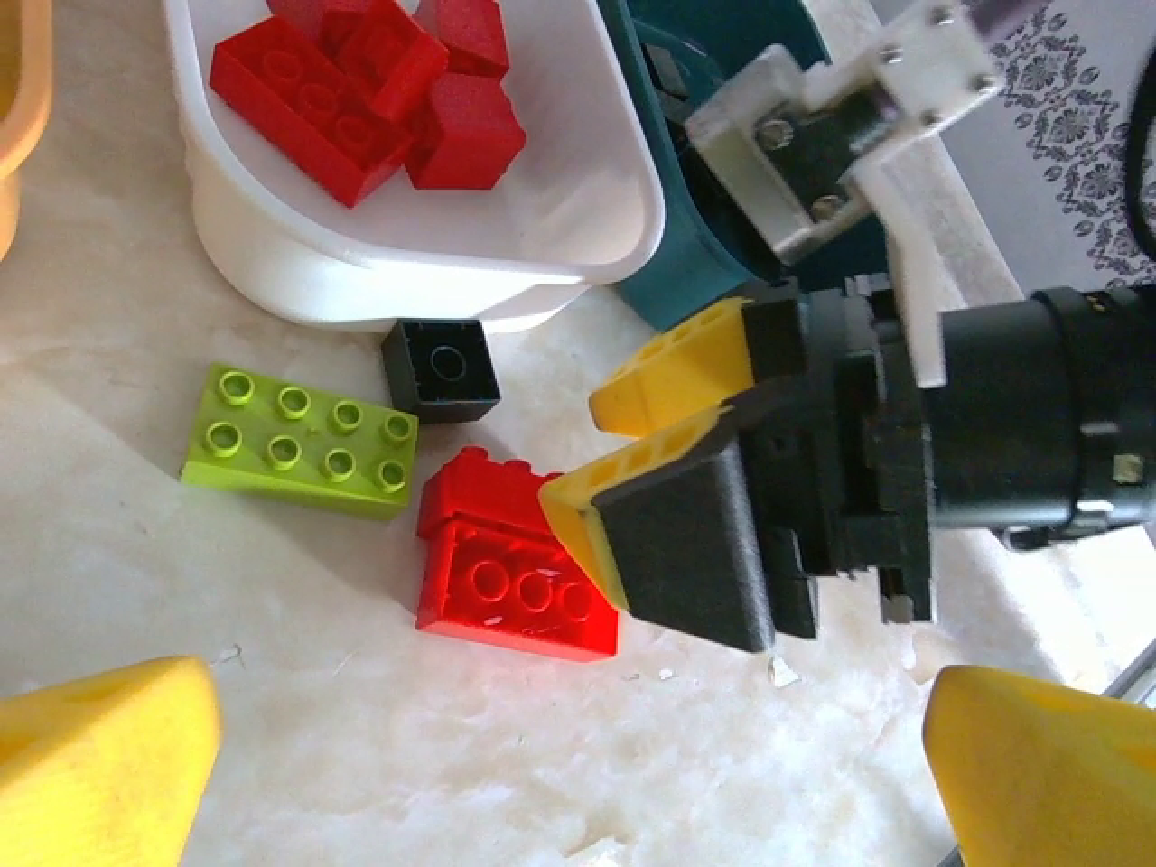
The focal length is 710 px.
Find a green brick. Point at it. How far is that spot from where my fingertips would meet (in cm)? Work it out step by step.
Where the fingertips would meet: pixel (572, 698), depth ~ 9.4 cm
Green brick: pixel (271, 438), depth ~ 20.3 cm
Ahead = object depth - fingertip depth = 20.3 - 9.4 = 10.9 cm
Right of the fingertips ~ -8.5 cm
Down from the fingertips ~ -3.5 cm
Straight-line distance = sqrt(ahead**2 + right**2 + down**2) = sqrt(10.9**2 + (-8.5)**2 + (-3.5)**2) = 14.3 cm
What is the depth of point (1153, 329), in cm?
15.3
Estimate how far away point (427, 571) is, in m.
0.224
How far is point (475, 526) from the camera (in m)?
0.222
